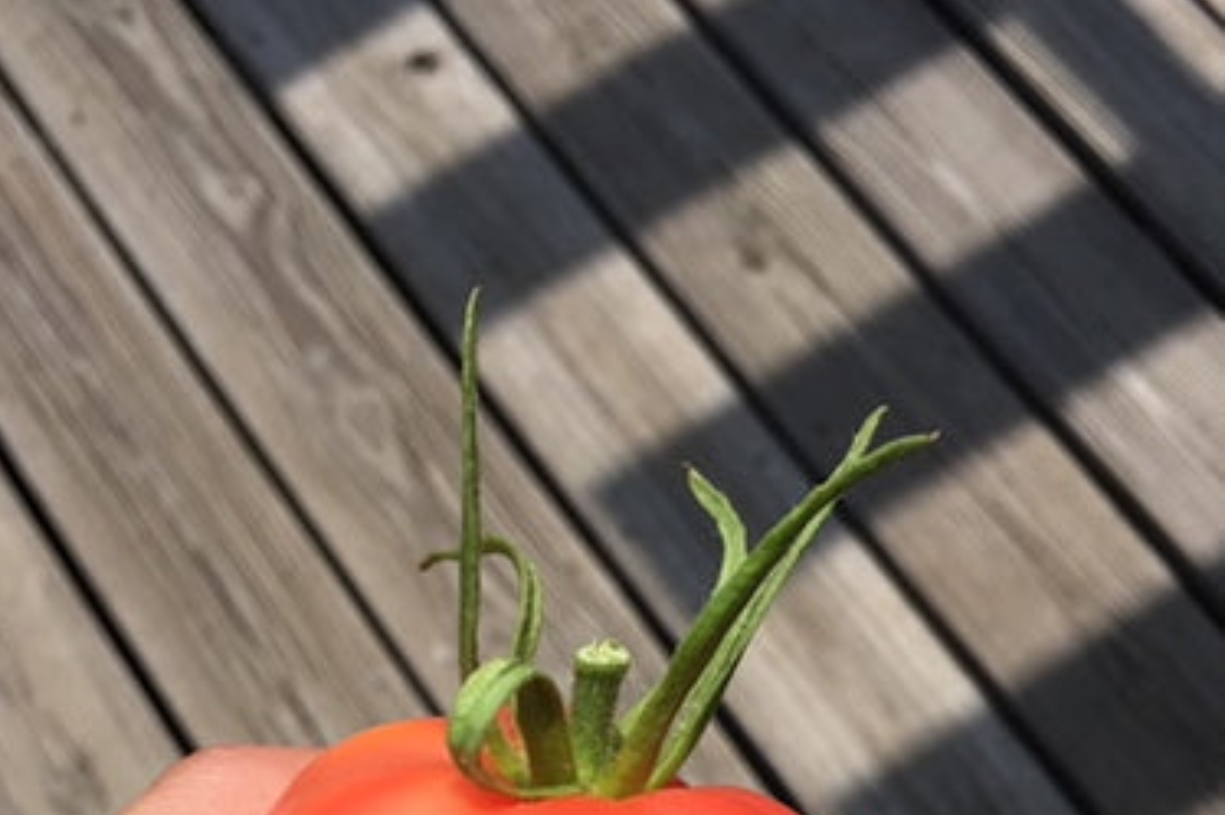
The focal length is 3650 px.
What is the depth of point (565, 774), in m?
0.407
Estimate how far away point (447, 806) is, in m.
0.401
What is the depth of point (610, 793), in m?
0.405
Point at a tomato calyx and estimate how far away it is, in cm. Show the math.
Location: (699, 666)
Edges: (456, 757), (935, 436)
Size in the image = √((935 - 456)² + (757 - 436)²) = 577 px
True size ≈ 6.3 cm
Distance from the camera = focal length × true size / size in the image = 3650 × 6.3 / 577 = 39.9 cm
